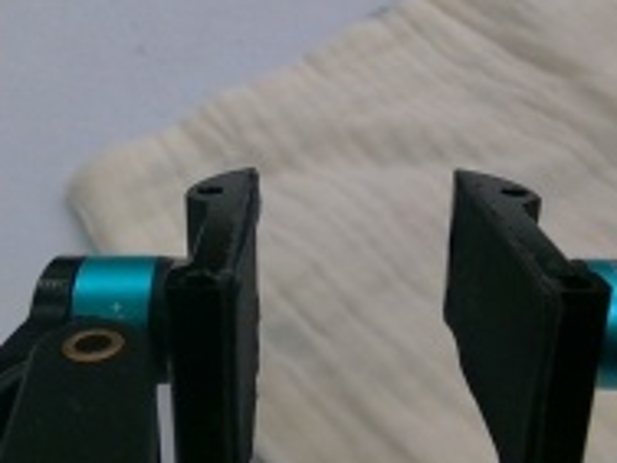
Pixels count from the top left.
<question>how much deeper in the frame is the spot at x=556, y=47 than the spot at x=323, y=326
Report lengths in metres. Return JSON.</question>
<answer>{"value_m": 0.066}</answer>
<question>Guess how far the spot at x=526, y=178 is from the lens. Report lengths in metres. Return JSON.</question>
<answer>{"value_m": 0.209}</answer>
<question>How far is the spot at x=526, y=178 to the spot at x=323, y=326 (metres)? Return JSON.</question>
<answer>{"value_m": 0.078}</answer>
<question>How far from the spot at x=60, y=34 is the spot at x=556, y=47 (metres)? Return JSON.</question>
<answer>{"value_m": 0.167}</answer>
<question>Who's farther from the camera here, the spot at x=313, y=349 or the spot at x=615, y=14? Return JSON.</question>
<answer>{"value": "spot at x=615, y=14"}</answer>
